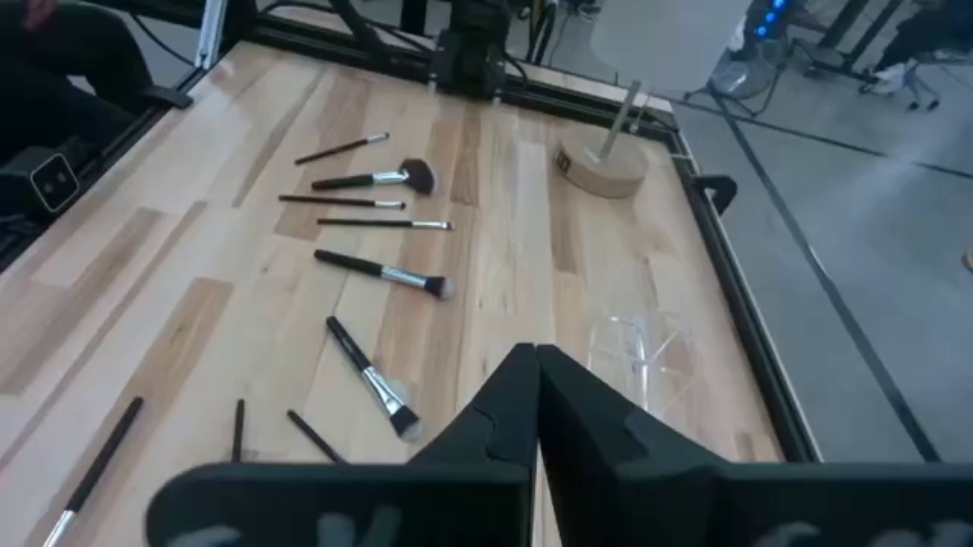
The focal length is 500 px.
how far is the silver ferrule seen at [66, 518] in front of gripper along the direction its pointing
Answer in inches. -> Ignoring sideways offset, the silver ferrule seen at [66, 518] is ahead of the fingertips along the gripper's pointing direction by 5.5 inches.
gripper has to go right for the makeup brush seen at [403, 418]? Write 1 for yes and 0 for no. -> 0
What's the left-right and up-down distance between where the gripper is pointing and the silver ferrule seen at [66, 518], in inches? -> The horizontal and vertical correction to target the silver ferrule seen at [66, 518] is 10.9 inches to the left and 7.8 inches down.
What's the vertical misalignment between the gripper heading and the makeup brush seen at [403, 418], seen in the wrist cam, in inches? -> In the end effector frame, the vertical misalignment between the approach axis and the makeup brush seen at [403, 418] is 7.7 inches down.
How far forward, along the gripper's axis, is the makeup brush seen at [403, 418] from the tips of the jaws, in inches? -> Ignoring sideways offset, the makeup brush seen at [403, 418] is ahead of the fingertips along the gripper's pointing direction by 9.4 inches.
